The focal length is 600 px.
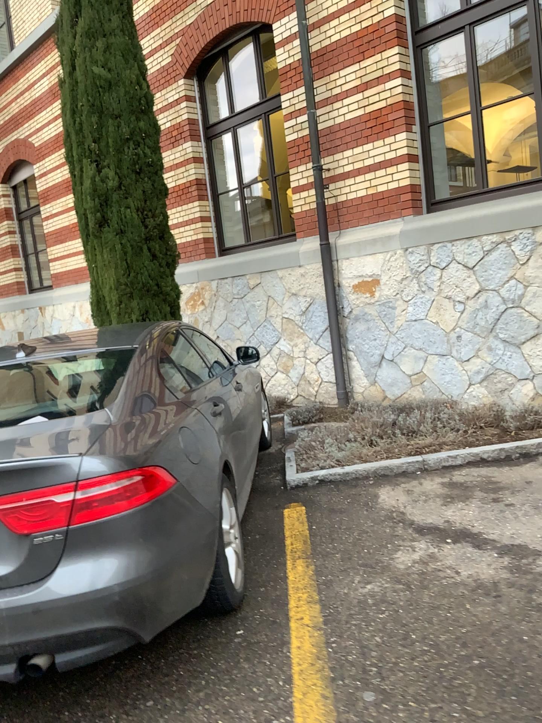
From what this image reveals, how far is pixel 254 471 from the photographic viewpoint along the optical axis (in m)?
4.80

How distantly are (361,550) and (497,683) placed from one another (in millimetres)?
1197

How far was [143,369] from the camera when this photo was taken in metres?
2.84

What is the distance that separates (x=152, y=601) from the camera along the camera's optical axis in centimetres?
219

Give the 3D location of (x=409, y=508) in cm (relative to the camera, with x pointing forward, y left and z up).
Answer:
(368, -85, -94)

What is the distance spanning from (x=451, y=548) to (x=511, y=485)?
90 cm

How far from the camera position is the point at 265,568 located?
3.17 m

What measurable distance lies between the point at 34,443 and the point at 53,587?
54 cm

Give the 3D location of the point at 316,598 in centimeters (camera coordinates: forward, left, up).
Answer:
(279, -21, -113)

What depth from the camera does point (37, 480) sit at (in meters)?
2.06

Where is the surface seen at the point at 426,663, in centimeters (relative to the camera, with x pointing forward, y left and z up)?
(221, -58, -114)

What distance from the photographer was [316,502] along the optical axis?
4.06 meters

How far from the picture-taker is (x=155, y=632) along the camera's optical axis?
249cm

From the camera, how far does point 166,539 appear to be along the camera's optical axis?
2215 mm

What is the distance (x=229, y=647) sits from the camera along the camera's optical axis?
251cm

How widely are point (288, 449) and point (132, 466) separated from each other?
2.55 metres

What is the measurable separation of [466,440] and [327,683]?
283 cm

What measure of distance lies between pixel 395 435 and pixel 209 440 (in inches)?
95.0
